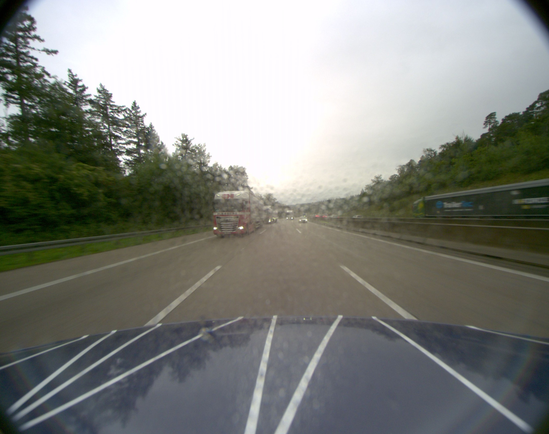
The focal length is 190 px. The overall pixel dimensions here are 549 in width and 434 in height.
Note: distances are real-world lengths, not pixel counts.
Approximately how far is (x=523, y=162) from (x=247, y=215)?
44.2m

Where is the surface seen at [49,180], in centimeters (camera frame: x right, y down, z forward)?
(-1321, -227, 1125)

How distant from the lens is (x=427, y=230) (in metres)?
9.27

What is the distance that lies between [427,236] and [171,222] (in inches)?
941

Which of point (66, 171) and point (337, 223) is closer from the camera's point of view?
point (66, 171)

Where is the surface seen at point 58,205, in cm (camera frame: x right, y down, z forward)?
(-1368, -85, 1218)

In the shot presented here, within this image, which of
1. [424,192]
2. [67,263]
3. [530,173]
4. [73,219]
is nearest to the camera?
[67,263]

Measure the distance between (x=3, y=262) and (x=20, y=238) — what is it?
3.14 metres

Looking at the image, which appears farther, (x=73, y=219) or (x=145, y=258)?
(x=73, y=219)

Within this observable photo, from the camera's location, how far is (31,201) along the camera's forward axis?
10235 millimetres

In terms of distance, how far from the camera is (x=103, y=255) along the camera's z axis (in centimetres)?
954

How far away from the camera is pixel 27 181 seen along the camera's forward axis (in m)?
11.7

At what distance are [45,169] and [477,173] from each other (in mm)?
61181

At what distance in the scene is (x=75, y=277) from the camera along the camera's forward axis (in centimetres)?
587

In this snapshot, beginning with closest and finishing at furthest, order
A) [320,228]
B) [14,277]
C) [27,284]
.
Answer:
[27,284] → [14,277] → [320,228]

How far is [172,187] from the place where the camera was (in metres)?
22.0

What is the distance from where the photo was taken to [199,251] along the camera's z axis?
32.0 ft

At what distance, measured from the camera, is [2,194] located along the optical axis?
31.9ft

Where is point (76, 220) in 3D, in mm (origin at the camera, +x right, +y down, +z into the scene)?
(-15243, 102, 14779)

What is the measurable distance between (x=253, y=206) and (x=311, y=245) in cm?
1045

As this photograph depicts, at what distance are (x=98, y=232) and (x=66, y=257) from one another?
6288 millimetres

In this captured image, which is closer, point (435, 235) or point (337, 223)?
point (435, 235)

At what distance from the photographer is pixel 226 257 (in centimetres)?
820
